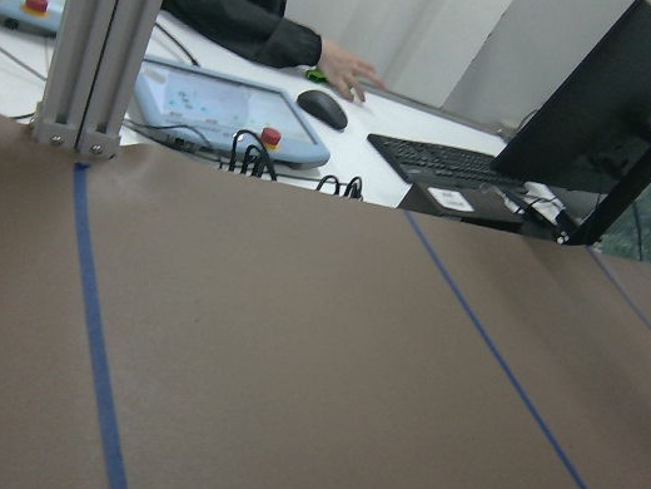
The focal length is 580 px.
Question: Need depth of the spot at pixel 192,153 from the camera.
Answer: 32.5 in

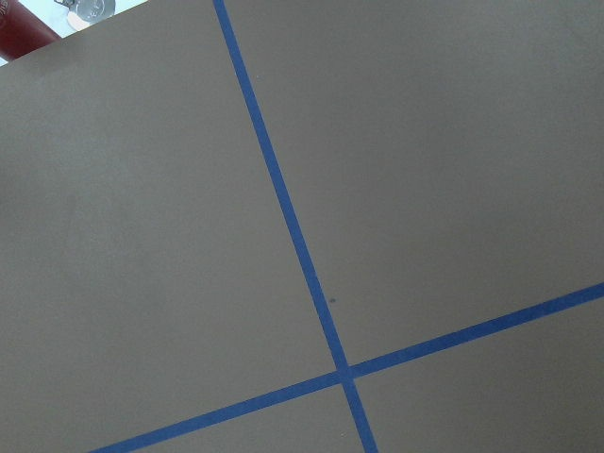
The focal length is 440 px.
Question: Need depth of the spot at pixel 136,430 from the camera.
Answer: 14.9 in

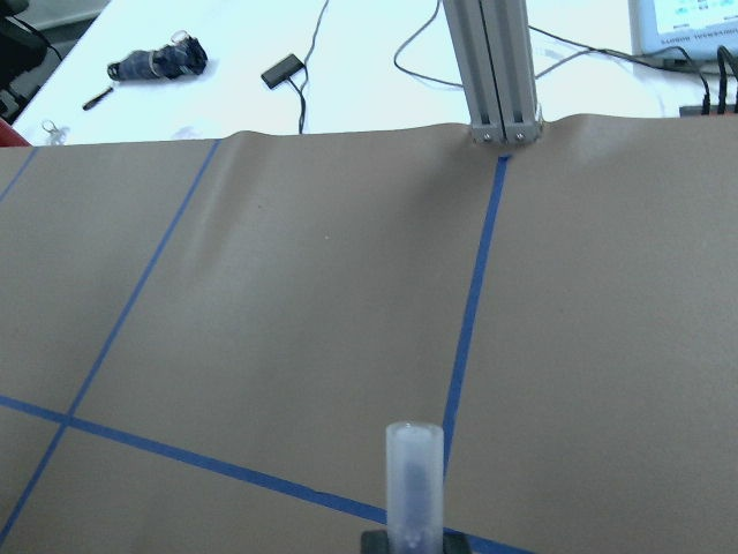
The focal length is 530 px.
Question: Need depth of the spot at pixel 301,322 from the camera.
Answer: 19.9 in

